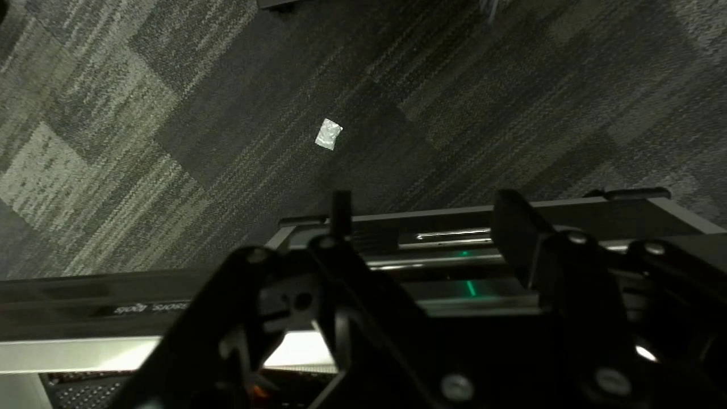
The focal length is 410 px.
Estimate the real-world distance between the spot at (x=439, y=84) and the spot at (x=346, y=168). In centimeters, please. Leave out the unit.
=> 29.0
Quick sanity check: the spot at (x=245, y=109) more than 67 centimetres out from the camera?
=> yes
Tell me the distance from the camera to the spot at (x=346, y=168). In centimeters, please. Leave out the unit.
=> 100.5
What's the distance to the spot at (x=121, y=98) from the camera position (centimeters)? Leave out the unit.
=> 105.0
